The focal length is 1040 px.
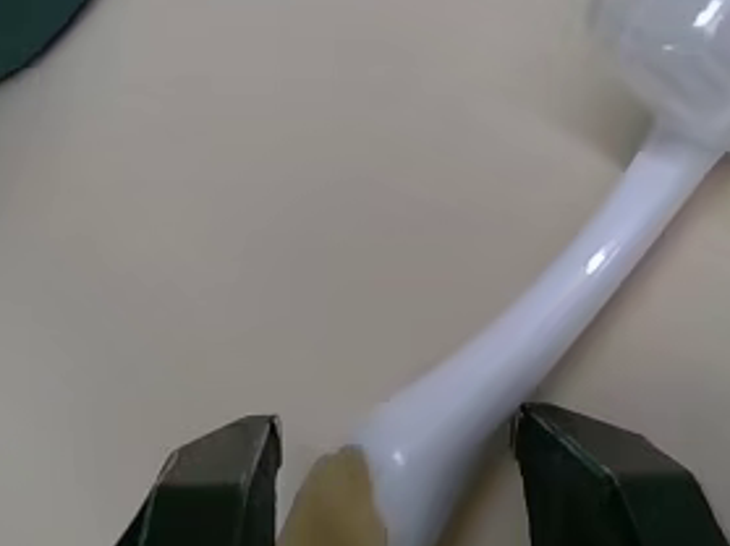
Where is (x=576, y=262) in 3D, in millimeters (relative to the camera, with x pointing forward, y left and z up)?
(98, -20, 1)

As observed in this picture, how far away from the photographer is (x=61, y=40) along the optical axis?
16.9 cm

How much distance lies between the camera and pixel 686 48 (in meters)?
0.094

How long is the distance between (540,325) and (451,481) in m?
0.017

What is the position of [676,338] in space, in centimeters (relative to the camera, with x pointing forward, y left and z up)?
(10.1, -3.0, -0.6)

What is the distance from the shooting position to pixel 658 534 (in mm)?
68

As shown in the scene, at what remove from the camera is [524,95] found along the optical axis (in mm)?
112

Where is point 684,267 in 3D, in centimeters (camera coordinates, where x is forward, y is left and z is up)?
(10.3, -3.1, 0.0)

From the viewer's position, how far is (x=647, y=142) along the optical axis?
0.331 ft

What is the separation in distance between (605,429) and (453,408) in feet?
0.045

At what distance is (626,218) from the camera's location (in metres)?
0.098

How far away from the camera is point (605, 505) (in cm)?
7.2

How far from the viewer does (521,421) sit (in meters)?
0.097

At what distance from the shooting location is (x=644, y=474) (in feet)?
0.242
